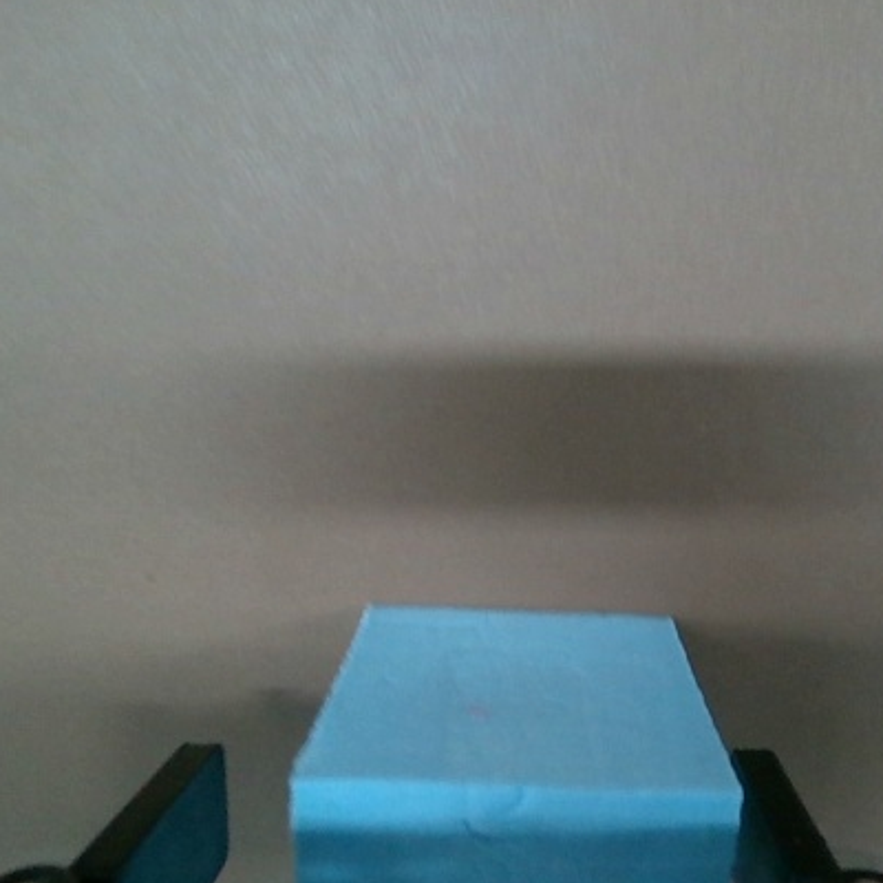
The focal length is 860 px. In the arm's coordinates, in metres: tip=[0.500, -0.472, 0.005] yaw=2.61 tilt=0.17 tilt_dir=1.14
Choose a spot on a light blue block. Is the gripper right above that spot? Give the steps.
Light blue block: at (515, 786)
Going straight down, the gripper lands at: (482, 735)
Offset right in the picture ~ 0.007 m
Offset up in the picture ~ 0.029 m (measured parallel to the ground, though from here the point appears below the landing spot)
Picture right, in the arm's axes = (cos(yaw), sin(yaw)) = (cos(2.61), sin(2.61)) = (-0.862, 0.507)
Picture up, in the arm's axes = (-sin(yaw), cos(yaw)) = (-0.507, -0.862)
Move = offset right * picture right + offset up * picture up = 0.007 * (-0.862, 0.507) + 0.029 * (-0.507, -0.862) = (-0.021, -0.021) m
Goal = tip + move = (0.500, -0.472) + (-0.021, -0.021) = (0.479, -0.493) m
Length of the move = sqrt((-0.021)**2 + (-0.021)**2) = 0.030 m
Lined up (within 0.02 m)? 0.030 >= 0.02, so no
